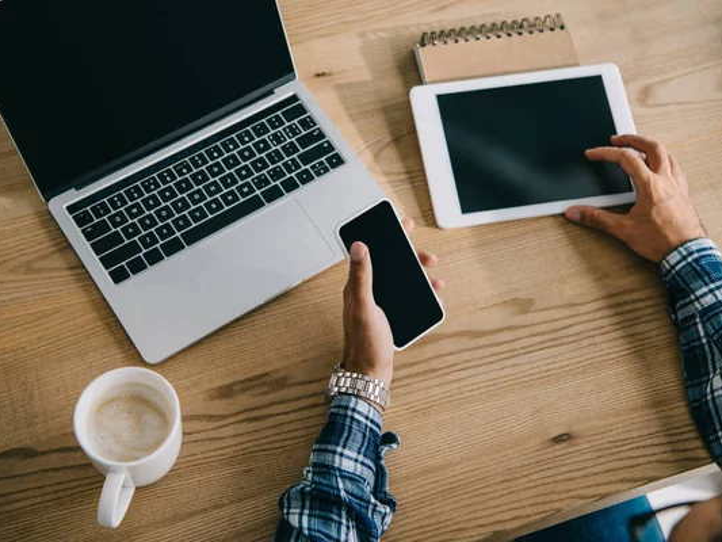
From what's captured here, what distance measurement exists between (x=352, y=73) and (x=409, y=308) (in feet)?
1.19

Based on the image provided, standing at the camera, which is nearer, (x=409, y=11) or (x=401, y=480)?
(x=401, y=480)

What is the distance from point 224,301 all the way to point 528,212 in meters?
0.40

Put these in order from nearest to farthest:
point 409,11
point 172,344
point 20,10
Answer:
point 20,10
point 172,344
point 409,11

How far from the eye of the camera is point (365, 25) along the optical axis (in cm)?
99

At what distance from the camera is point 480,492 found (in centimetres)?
74

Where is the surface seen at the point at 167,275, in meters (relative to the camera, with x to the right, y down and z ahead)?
(-0.22, 0.01, 0.79)

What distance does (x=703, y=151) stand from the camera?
938 millimetres

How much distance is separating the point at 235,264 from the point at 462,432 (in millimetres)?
328

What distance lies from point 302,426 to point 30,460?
289mm

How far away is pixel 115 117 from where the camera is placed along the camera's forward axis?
2.57 ft

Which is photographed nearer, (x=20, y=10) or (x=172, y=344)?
(x=20, y=10)

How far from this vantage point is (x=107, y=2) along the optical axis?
0.70 m

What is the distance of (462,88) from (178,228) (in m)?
0.42

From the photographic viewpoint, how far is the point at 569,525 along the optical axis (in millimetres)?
1081

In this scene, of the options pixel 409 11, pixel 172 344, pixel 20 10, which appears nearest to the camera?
pixel 20 10

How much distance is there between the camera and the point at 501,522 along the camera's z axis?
2.39 feet

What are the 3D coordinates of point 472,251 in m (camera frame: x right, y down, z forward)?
(0.14, -0.03, 0.86)

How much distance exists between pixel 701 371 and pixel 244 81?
0.66 meters

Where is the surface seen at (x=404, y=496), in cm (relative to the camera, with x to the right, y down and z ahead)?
(5, 25, 74)

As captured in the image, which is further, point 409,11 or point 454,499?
point 409,11

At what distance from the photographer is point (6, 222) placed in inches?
32.9

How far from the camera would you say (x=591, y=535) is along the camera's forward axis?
1.08 m
